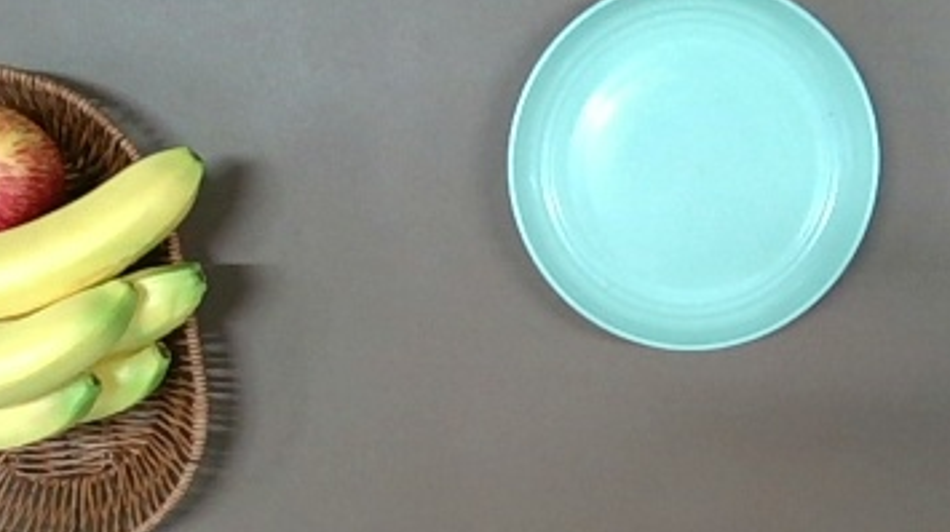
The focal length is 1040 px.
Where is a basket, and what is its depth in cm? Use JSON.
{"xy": [68, 495], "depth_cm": 61.4}
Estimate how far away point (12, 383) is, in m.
0.505
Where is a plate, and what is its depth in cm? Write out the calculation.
Location: (694, 159)
Endpoints: (509, 161), (879, 161)
Span in the image = 879 - 509 = 370 px
Physical span: about 19.8 cm
Distance from the camera = focal length * physical span / span in the image = 1040 * 19.8 / 370 = 55.7 cm
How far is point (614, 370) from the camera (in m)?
0.606
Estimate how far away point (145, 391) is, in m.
0.569
